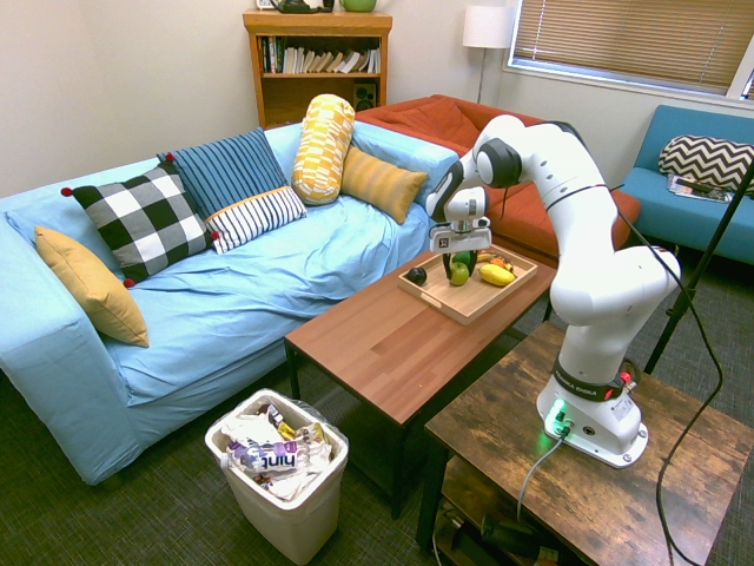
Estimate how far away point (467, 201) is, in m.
1.318
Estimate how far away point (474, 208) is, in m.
1.324
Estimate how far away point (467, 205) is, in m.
1.319
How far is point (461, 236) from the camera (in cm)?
148.2
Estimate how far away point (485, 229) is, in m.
1.476
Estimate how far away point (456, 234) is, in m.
1.470
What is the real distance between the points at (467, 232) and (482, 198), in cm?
16.5
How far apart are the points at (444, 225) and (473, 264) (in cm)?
16.9
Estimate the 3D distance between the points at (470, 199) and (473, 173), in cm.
17.4
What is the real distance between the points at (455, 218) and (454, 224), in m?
0.115
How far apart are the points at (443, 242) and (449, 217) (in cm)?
16.0
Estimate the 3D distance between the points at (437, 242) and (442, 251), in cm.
3.7
